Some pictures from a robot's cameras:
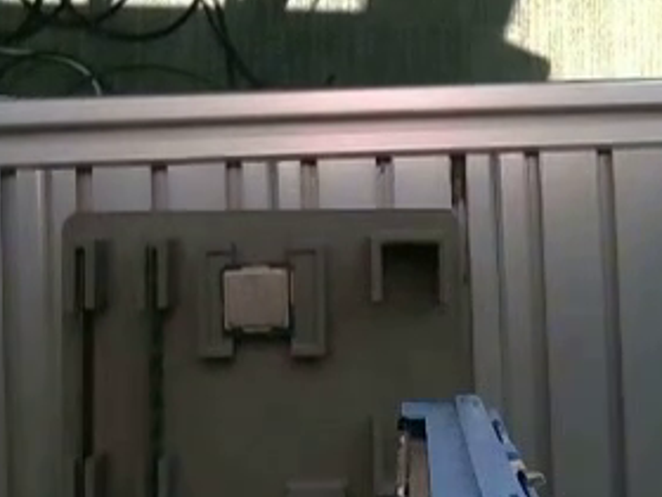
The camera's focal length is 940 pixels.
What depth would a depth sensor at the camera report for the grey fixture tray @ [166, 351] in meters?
around 0.493 m
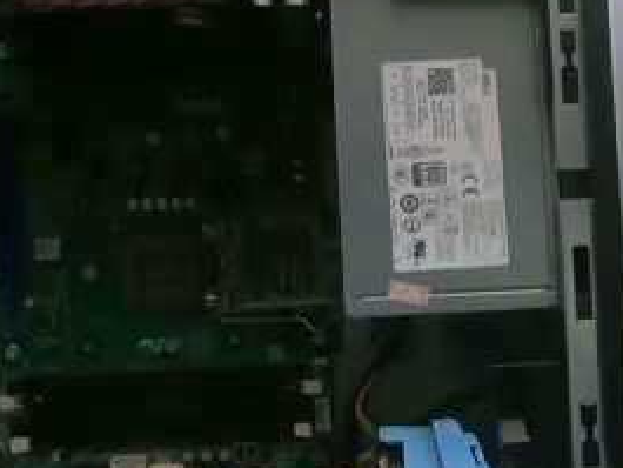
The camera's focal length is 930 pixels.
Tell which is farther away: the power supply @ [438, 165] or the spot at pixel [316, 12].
the spot at pixel [316, 12]
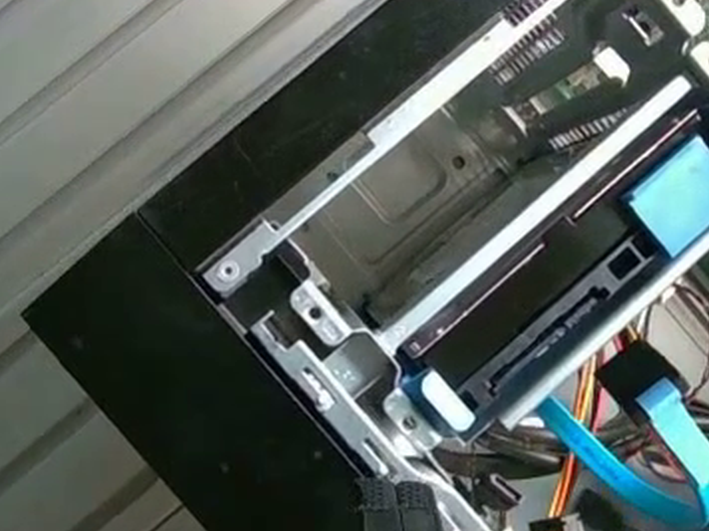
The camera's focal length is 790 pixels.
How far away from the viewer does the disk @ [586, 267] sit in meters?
around 0.207 m
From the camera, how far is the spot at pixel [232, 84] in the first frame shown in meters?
around 1.362 m
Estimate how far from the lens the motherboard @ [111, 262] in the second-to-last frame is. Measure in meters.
around 0.487 m
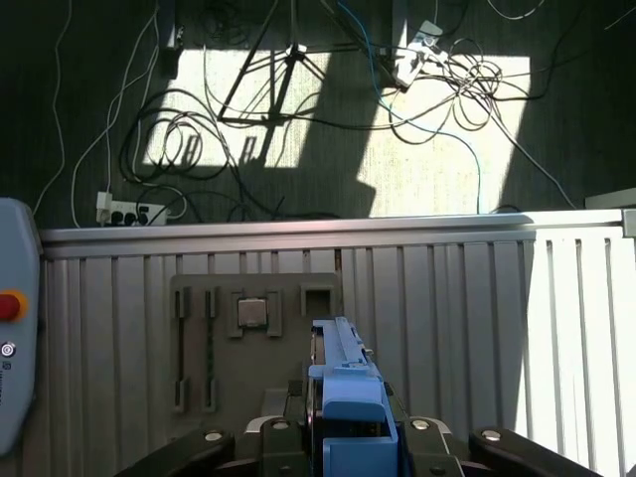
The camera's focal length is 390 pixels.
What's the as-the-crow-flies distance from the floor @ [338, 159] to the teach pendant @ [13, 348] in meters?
around 1.096 m
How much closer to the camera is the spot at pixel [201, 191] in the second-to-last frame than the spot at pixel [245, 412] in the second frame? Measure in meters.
0.297 m
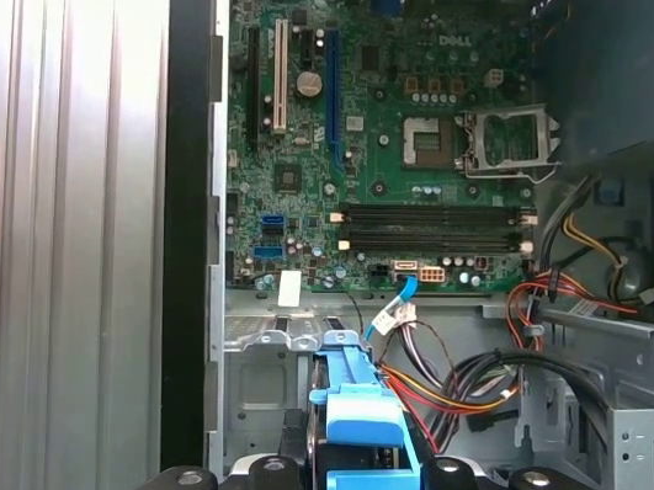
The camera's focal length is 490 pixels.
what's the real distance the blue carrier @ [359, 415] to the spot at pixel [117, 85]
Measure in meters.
around 0.366 m
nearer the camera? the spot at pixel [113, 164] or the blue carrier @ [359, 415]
the blue carrier @ [359, 415]
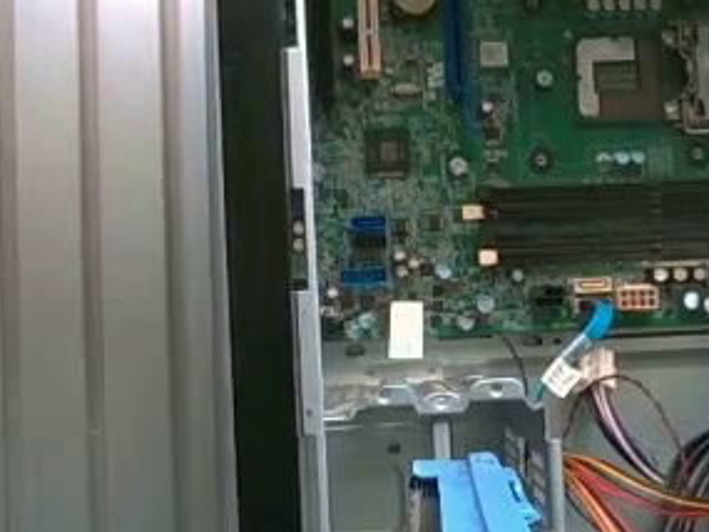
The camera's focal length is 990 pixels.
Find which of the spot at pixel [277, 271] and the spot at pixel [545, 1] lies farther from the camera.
the spot at pixel [545, 1]
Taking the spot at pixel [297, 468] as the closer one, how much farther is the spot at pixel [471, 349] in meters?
around 0.159 m
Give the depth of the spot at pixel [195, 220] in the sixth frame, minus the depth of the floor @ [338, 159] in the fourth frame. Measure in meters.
-0.887 m
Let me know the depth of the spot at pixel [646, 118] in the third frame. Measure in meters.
around 0.205 m
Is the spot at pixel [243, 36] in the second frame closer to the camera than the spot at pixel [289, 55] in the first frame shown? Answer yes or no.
yes
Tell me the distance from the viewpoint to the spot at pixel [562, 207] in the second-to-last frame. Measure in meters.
around 0.384 m
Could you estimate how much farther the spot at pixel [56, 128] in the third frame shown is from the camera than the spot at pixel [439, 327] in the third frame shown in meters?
around 0.143 m
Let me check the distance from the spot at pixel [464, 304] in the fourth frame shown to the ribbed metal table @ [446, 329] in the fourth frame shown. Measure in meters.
around 0.040 m
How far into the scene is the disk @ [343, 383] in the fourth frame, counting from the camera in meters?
around 0.122 m
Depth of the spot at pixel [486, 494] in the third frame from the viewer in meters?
around 0.288 m
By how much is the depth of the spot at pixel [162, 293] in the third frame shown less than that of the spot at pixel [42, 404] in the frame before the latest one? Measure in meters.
0.202 m
